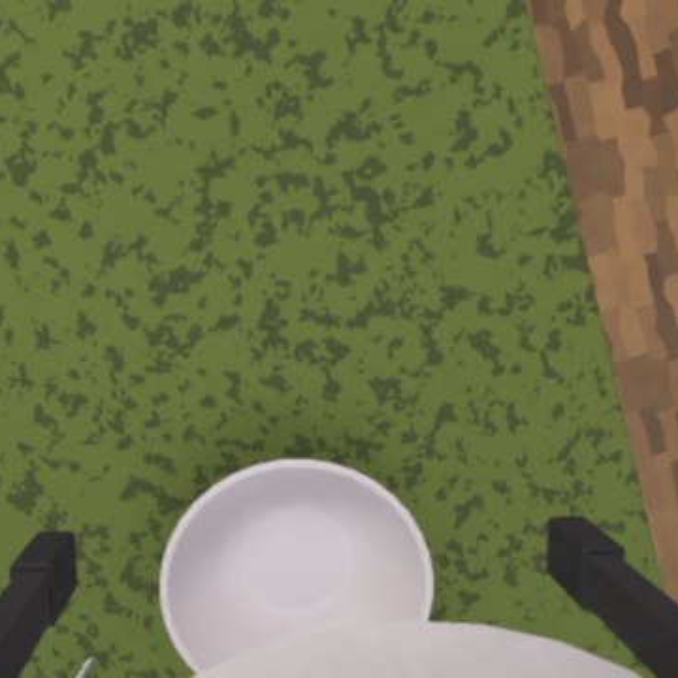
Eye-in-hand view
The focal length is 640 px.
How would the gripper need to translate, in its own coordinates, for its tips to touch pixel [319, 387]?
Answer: The fingertips need to go 1.6 centimeters to the right, 0.6 centimeters up and 14.7 centimeters forward.
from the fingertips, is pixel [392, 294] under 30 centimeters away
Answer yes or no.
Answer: yes
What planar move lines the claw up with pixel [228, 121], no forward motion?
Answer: Go 2.3 centimeters to the left and 11.6 centimeters up.
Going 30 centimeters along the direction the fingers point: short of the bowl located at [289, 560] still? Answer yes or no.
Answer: no
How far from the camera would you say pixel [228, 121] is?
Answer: About 26.0 centimeters.
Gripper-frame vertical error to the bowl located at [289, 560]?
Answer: You need 7.2 centimeters down.
